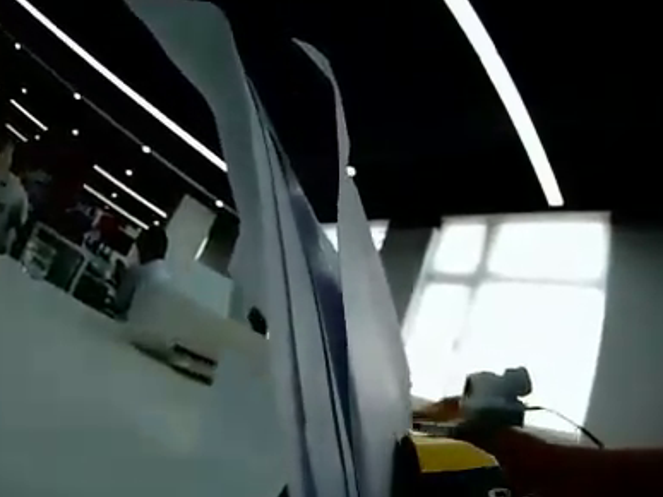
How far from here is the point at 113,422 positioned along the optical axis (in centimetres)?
24.3

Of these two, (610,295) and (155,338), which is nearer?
(155,338)

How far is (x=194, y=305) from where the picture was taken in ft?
2.399

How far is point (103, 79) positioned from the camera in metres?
3.572

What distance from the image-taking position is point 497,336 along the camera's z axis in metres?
2.473

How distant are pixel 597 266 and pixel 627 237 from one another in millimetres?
365

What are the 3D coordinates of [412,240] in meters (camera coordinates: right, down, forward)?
(0.805, -0.080, 3.570)

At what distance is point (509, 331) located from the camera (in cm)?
242.2

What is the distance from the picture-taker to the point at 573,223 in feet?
8.093

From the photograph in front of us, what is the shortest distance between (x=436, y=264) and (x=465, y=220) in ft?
1.718

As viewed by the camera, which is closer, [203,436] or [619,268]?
[203,436]

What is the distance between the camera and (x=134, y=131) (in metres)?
4.455

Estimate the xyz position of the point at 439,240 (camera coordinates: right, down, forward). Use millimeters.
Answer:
(1031, -78, 3365)

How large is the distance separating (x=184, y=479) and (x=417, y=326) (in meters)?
2.996

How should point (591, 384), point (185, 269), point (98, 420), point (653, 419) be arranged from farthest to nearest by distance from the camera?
point (591, 384) → point (653, 419) → point (185, 269) → point (98, 420)

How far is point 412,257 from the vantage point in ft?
11.314

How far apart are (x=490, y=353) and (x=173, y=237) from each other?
4636 mm

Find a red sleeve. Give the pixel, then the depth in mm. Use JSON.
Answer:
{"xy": [631, 473], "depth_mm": 211}
